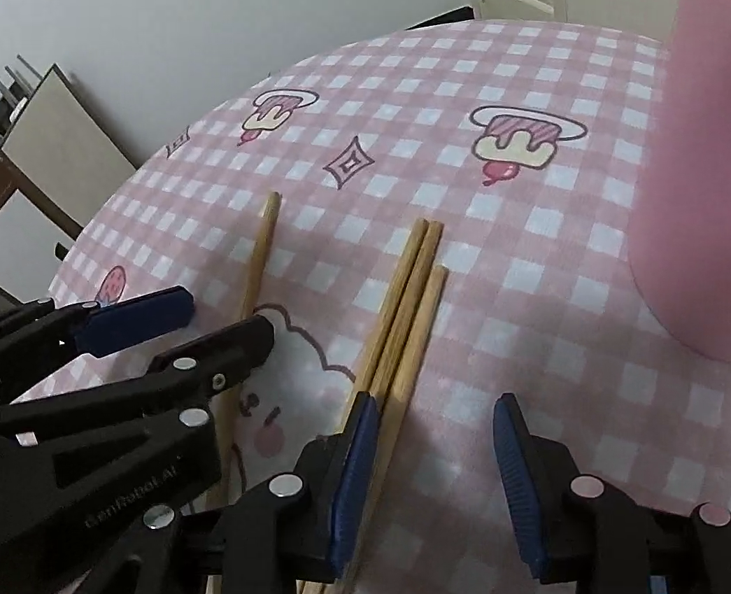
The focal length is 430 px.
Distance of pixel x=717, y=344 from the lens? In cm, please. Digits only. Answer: 9.8
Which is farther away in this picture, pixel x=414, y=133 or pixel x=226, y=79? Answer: pixel x=226, y=79
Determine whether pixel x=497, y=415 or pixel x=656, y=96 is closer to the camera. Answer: pixel x=497, y=415
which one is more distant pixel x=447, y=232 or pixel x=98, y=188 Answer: pixel x=98, y=188
